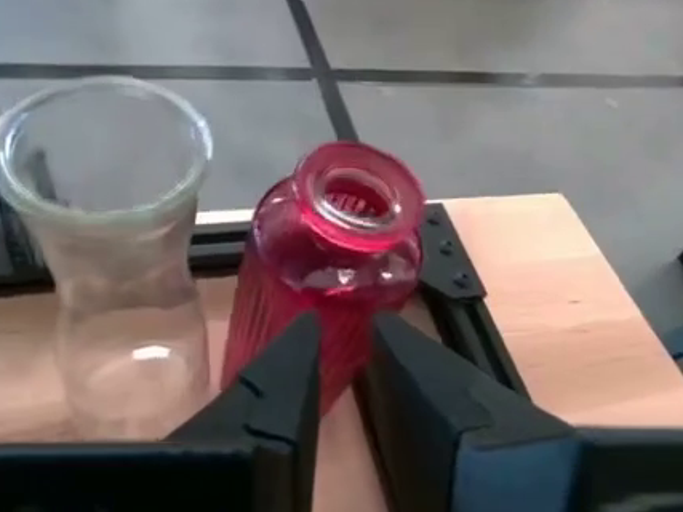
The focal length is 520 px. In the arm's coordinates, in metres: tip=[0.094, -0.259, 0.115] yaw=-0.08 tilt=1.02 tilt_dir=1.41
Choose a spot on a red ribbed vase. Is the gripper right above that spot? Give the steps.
Red ribbed vase: at (325, 260)
Spot straight below the gripper: (277, 482)
Error right in the picture ~ -0.001 m
Error up in the picture ~ 0.026 m
Picture right, in the arm's axes = (cos(yaw), sin(yaw)) = (cos(-0.08), sin(-0.08)) = (0.997, -0.080)
Picture up, in the arm's axes = (-sin(yaw), cos(yaw)) = (0.080, 0.997)
Move = error right * picture right + error up * picture up = -0.001 * (0.997, -0.080) + 0.026 * (0.080, 0.997) = (0.001, 0.026) m
New position = tip + move = (0.094, -0.259) + (0.001, 0.026) = (0.095, -0.233) m
Distance to move = sqrt(0.001**2 + 0.026**2) = 0.026 m
Lined up (within 0.02 m)? 0.026 >= 0.02, so no
